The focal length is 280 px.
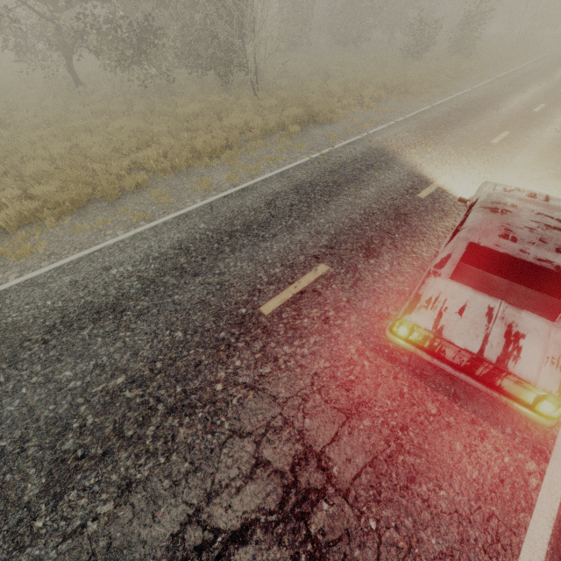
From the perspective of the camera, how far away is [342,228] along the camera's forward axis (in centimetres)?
580

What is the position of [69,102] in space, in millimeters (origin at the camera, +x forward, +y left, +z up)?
(13680, 10281, 8699)

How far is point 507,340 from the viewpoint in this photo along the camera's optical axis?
2.89 m

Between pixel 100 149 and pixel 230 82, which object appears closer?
pixel 100 149

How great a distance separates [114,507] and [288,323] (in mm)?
2693

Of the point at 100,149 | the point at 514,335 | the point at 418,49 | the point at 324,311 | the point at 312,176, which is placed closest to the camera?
the point at 514,335

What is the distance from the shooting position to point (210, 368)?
3615mm

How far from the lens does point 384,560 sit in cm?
243

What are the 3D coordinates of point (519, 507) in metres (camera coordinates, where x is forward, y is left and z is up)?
(2.71, -2.30, -2.19)

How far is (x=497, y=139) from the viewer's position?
9.29 m

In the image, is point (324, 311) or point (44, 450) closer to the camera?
point (44, 450)

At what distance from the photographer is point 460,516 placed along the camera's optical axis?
2.64 metres

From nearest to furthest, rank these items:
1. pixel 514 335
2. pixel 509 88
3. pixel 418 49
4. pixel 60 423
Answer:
pixel 514 335, pixel 60 423, pixel 509 88, pixel 418 49

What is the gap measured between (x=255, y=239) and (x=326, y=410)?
344 cm

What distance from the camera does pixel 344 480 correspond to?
281cm

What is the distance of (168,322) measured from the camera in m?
4.15

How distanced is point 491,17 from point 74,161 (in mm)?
28816

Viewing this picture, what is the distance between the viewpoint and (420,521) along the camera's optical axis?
261cm

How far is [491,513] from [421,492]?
0.64 meters

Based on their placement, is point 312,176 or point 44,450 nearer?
point 44,450

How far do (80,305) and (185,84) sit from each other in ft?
54.5

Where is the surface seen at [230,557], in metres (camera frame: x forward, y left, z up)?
(2.41, 0.43, -2.39)
